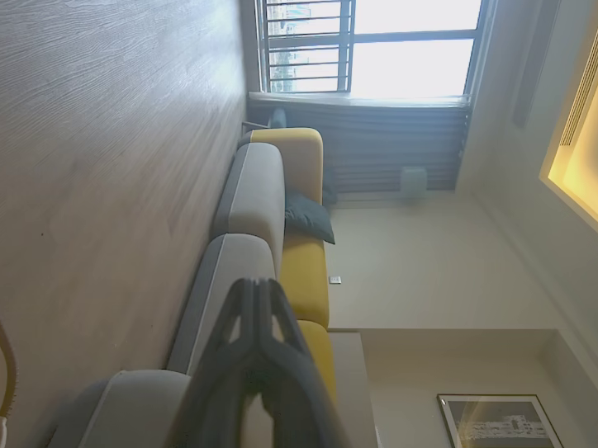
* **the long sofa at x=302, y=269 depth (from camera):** 2.6 m
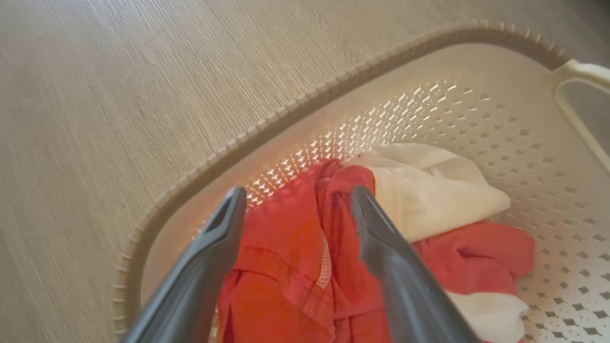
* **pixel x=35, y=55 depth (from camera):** 0.4 m
